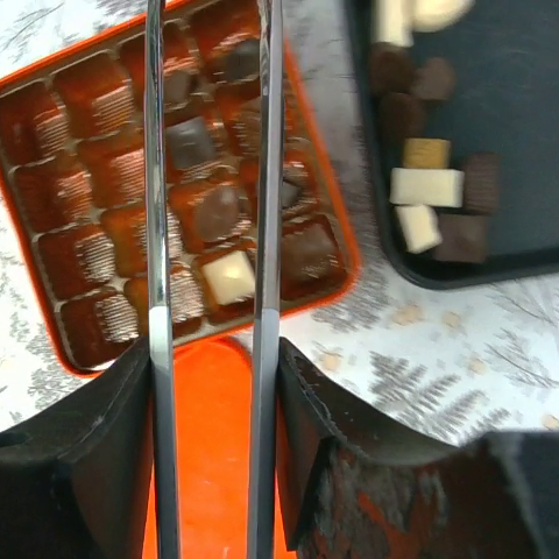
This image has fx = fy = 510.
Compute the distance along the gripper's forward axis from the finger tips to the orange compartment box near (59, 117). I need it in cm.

20.1 centimetres

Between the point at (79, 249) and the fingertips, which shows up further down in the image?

The fingertips

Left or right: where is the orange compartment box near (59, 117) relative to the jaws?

Left

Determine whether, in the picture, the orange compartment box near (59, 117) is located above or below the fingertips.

Above

